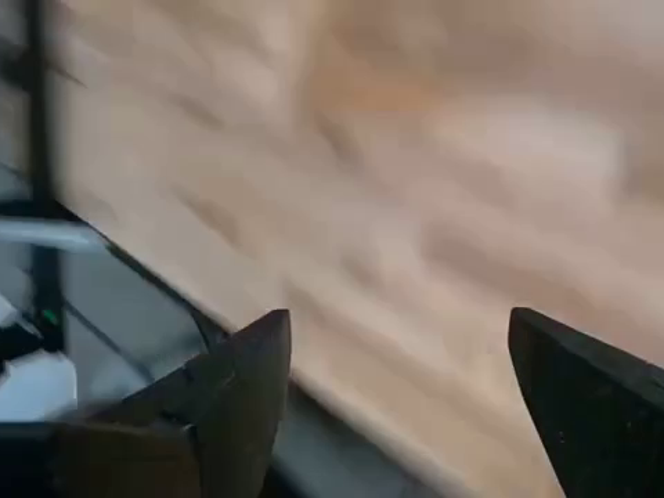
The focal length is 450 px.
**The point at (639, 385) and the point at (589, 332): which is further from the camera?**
point at (589, 332)

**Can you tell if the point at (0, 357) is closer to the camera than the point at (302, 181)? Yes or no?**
no

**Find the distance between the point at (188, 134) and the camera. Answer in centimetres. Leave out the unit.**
48.2

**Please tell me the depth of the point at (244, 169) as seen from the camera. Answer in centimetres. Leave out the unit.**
44.7

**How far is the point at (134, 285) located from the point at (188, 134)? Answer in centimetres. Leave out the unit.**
24.8

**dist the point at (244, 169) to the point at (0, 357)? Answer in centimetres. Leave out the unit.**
57.3

